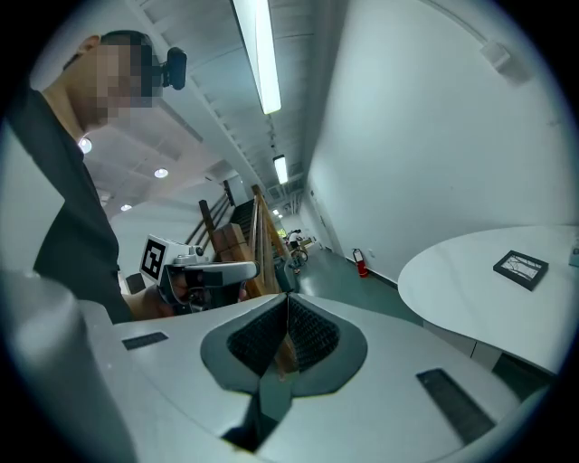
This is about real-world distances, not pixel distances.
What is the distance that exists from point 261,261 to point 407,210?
129.1cm

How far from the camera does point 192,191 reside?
8.721 feet

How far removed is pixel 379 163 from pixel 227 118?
1.628 metres

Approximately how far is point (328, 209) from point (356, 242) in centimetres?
93.6

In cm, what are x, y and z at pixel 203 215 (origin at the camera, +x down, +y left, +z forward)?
(-31.5, 192.4, 268.9)

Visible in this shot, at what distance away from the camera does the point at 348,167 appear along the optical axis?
1342 millimetres

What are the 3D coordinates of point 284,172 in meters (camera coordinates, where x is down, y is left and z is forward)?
(-1.127, 0.118, 2.533)

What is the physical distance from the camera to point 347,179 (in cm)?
147.5

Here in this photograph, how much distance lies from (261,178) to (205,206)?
4.778ft

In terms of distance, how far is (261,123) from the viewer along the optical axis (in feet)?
4.922

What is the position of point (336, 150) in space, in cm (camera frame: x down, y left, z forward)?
(-91.8, -52.5, 140.0)

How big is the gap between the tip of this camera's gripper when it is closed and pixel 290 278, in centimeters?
223.8

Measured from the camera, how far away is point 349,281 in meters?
1.942

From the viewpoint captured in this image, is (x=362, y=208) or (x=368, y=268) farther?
(x=368, y=268)

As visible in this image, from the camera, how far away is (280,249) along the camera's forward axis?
269.8 cm

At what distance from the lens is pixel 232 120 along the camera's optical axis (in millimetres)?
1272

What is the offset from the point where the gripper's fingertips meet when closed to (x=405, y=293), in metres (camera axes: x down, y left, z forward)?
(0.158, -0.388, 0.240)

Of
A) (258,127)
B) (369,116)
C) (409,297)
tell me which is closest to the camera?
(409,297)

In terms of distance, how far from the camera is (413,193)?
2.281 ft

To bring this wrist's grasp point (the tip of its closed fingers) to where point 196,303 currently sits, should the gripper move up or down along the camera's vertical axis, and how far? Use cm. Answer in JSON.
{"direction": "down", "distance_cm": 6.3}

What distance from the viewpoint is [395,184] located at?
0.824 meters

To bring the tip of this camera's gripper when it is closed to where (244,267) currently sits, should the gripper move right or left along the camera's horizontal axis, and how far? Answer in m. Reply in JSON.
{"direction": "left", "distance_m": 0.054}

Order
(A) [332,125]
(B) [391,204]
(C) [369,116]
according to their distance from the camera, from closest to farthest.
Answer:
1. (C) [369,116]
2. (B) [391,204]
3. (A) [332,125]

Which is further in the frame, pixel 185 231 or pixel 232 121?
pixel 185 231

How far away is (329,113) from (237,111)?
3.308 feet

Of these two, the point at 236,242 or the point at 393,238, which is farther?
the point at 393,238

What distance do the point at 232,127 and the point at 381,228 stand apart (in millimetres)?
2059
